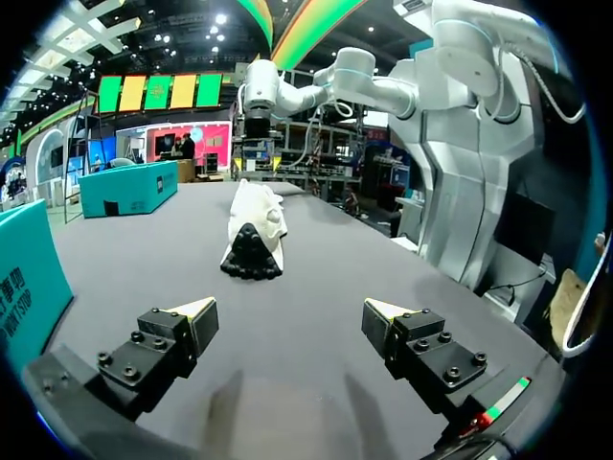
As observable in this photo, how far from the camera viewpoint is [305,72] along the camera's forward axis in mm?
2152

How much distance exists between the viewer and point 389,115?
2.176ft

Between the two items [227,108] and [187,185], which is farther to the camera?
[227,108]

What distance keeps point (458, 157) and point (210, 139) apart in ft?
19.179

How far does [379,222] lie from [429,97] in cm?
299.9

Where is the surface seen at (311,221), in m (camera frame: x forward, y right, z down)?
(0.530, 0.031, -0.020)

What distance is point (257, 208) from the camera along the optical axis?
0.839ft

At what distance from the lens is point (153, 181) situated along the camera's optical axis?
1.608 feet

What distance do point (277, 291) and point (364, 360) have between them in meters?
0.138

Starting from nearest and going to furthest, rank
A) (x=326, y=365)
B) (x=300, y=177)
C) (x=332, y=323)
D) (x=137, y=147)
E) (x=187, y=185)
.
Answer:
(x=326, y=365) → (x=332, y=323) → (x=187, y=185) → (x=300, y=177) → (x=137, y=147)

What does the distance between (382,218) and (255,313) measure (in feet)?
12.050

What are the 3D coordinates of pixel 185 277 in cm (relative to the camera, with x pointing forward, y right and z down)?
(24.9, -16.2, 6.8)

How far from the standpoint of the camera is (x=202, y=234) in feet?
1.300

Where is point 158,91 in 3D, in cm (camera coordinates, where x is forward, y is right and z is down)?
(337.9, -369.3, -360.9)

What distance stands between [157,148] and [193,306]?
6.220m

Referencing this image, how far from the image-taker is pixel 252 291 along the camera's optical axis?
24.5 centimetres

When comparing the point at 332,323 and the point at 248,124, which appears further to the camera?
the point at 248,124

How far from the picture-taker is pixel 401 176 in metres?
4.259

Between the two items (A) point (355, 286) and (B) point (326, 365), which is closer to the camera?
(B) point (326, 365)

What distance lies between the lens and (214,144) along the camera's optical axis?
5.000 meters

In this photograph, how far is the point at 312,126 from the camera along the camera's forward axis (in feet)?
8.148

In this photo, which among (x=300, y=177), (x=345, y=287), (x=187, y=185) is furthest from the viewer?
(x=300, y=177)

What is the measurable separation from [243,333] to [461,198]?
687mm
